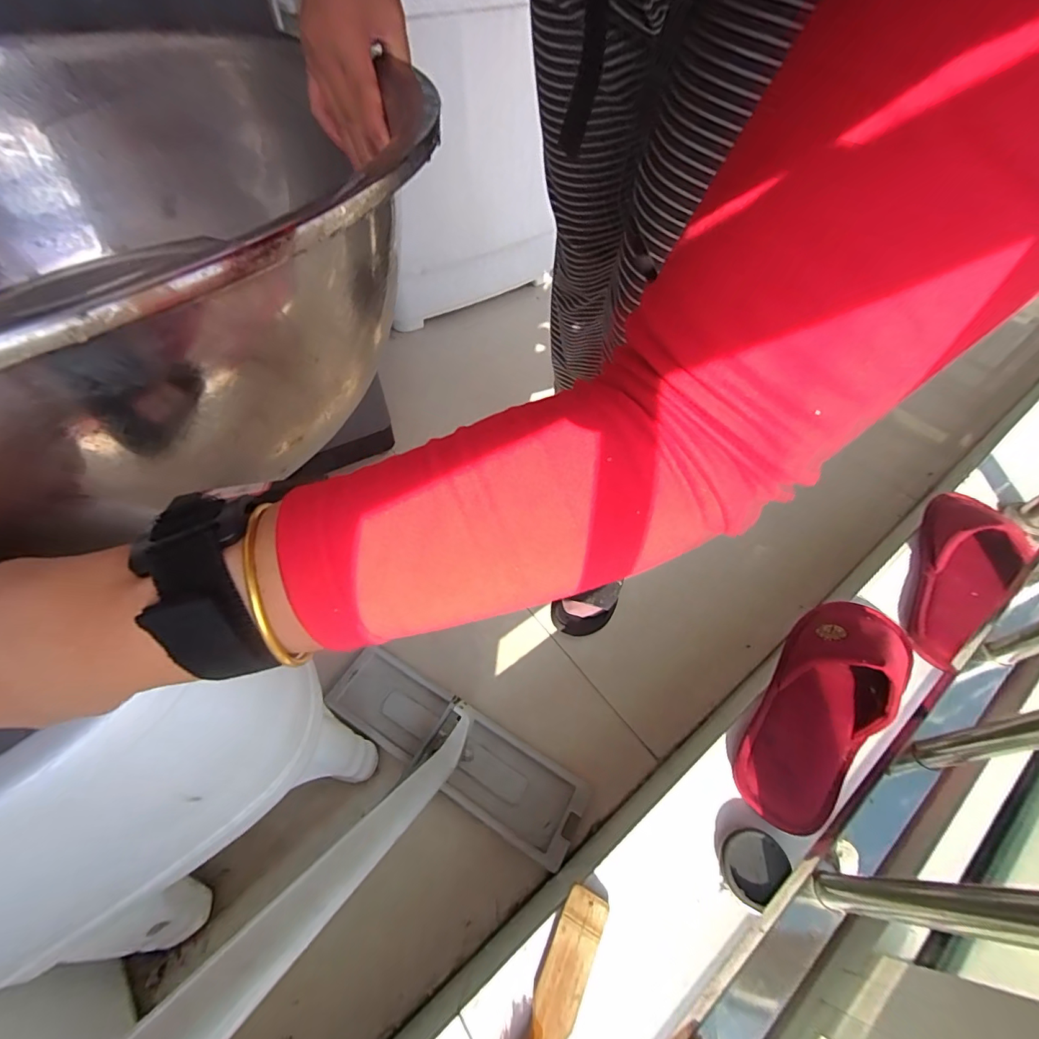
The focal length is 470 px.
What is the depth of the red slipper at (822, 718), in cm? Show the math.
Edge pixels: (877, 609), (773, 826)
Actual size across the view ≈ 24.3 cm
Size in the image = √((877 − 773)² + (826 − 609)²) = 241 px
Distance from the camera = focal length × actual size / size in the image = 470 × 24.3 / 241 = 47.4 cm
